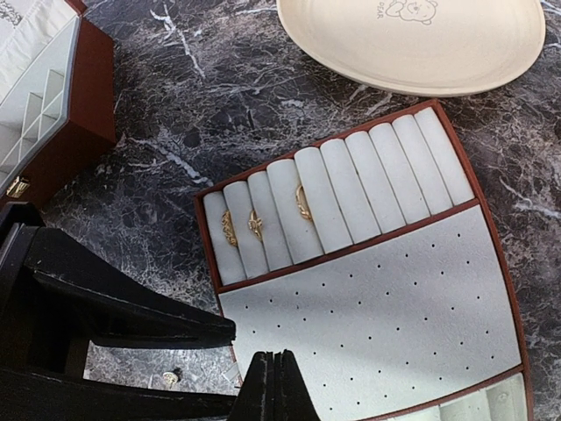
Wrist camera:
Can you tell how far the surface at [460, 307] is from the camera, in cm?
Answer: About 12.1 centimetres.
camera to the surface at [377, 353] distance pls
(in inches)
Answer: About 5.1 inches.
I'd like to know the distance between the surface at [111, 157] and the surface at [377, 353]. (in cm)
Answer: About 26.5 centimetres.
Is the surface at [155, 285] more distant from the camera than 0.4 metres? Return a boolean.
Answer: False
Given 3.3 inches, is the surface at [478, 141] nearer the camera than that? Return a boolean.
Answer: False
